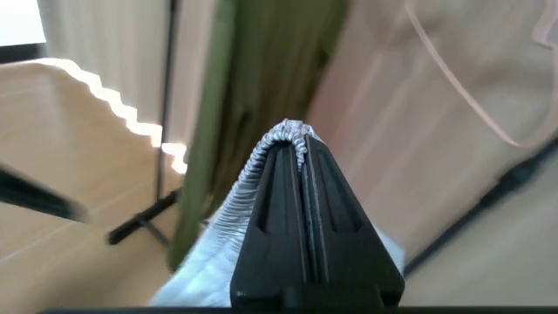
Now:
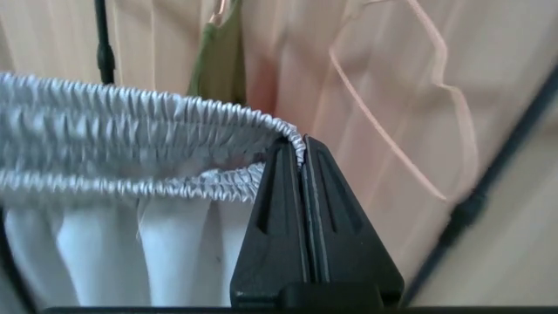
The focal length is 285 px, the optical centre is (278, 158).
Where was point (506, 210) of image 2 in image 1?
[538, 192]
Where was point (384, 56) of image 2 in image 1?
[460, 18]
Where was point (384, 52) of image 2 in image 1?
[461, 15]
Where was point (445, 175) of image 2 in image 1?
[488, 150]
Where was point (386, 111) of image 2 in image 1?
[446, 76]
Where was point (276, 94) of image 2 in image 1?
[336, 43]
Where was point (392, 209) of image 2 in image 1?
[424, 175]
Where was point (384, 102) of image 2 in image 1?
[446, 67]
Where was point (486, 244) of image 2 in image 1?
[508, 221]
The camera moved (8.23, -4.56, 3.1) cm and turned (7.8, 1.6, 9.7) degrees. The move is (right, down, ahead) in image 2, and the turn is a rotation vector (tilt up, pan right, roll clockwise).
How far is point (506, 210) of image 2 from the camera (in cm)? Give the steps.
Match in image 1: (538, 192)
Lens distortion: small
Corrected for the turn = (538, 192) rotated by (-7.8, -1.6, -9.7) degrees = (533, 187)
Disparity in x = 533 - 506 = 27 px
Pixels from centre = 533 - 278 = 255 px
Depth = (focal length * move right - pixels from centre * move ahead) / disparity = (285 * 8.23 - 255 * 3.1) / 27 = (2345.55 - 790.5) / 27 = 1555.05 / 27 = 57.6 cm
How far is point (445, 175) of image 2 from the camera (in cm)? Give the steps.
Match in image 1: (488, 150)
Lens distortion: small
Corrected for the turn = (488, 150) rotated by (-7.8, -1.6, -9.7) degrees = (474, 155)
Disparity in x = 474 - 445 = 29 px
Pixels from centre = 474 - 278 = 196 px
Depth = (focal length * move right - pixels from centre * move ahead) / disparity = (285 * 8.23 - 196 * 3.1) / 29 = (2345.55 - 607.6) / 29 = 1737.95 / 29 = 59.9 cm
